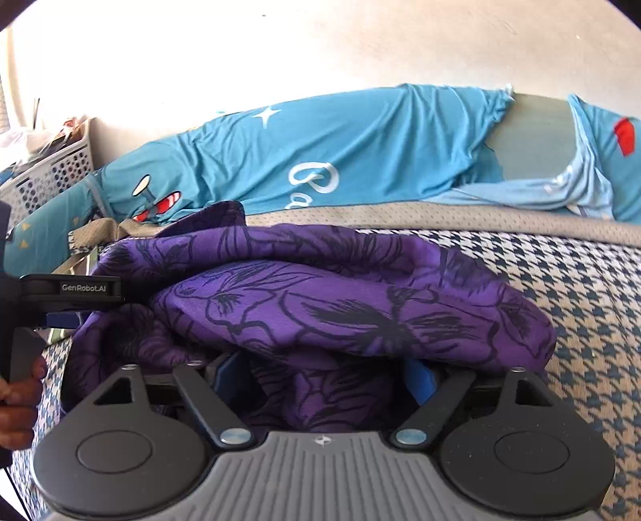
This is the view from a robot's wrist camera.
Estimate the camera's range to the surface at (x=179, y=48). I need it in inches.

16.6 in

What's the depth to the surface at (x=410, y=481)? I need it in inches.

1.7 in

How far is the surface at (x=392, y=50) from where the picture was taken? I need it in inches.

13.6 in

